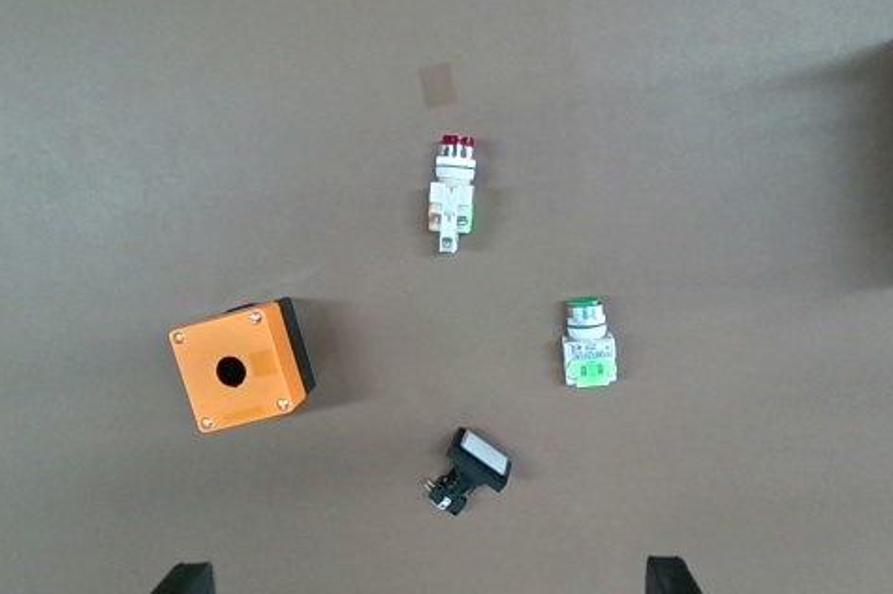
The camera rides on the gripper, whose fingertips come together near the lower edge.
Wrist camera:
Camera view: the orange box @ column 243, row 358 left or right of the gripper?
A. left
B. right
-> A. left
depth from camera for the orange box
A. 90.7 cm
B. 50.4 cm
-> B. 50.4 cm
